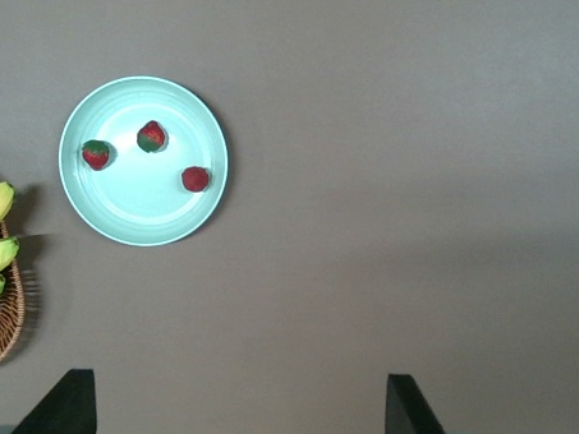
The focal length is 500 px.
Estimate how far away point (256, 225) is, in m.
0.614
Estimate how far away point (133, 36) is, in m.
0.582
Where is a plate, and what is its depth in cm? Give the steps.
Location: (136, 202)
Edge pixels: (59, 161), (228, 161)
Size in the image = 228 − 59 = 169 px
Real size ≈ 19.7 cm
Distance from the camera = focal length × real size / size in the image = 500 × 19.7 / 169 = 58.3 cm
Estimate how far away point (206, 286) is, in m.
0.624
